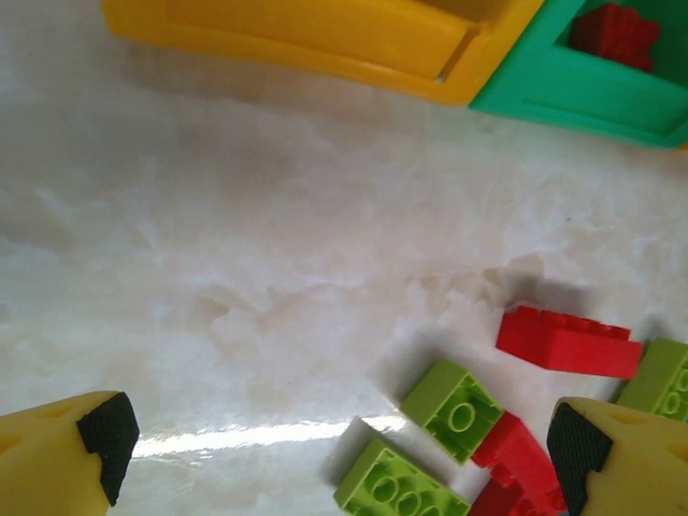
Q1. Asked to hand over the right-hand one of the two as seen in the picture, which would you give, the light green lego at column 449, row 405 or the small red lego at column 555, row 341? Format: JSON
A1. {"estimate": "the small red lego"}

Q2. If the box drawn around the small red lego at column 555, row 341 is expanded until it covers the light green lego at column 449, row 405 too, which vertical edge of the box stays where it was, the left or right one? Format: JSON
A2. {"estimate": "right"}

